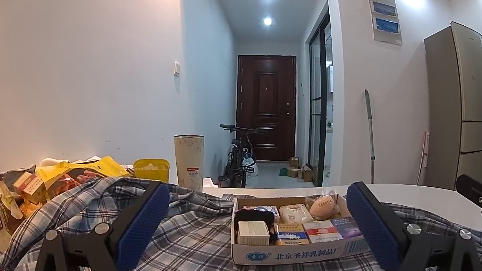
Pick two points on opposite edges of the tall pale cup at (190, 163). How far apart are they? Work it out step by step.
True span ≈ 7.4 cm
Edges: (175, 163), (203, 163)
Span in the image = 203 - 175 = 28 px
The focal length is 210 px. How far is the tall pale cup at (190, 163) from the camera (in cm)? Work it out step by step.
Distance from the camera = focal length * true span / span in the image = 210 * 7.4 / 28 = 55.5 cm
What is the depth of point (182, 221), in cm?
37.2
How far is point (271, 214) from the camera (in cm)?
33.5
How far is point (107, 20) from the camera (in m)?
0.636
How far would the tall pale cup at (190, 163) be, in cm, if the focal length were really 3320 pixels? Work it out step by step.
Distance from the camera = focal length * true span / span in the image = 3320 * 7.4 / 28 = 877.4 cm
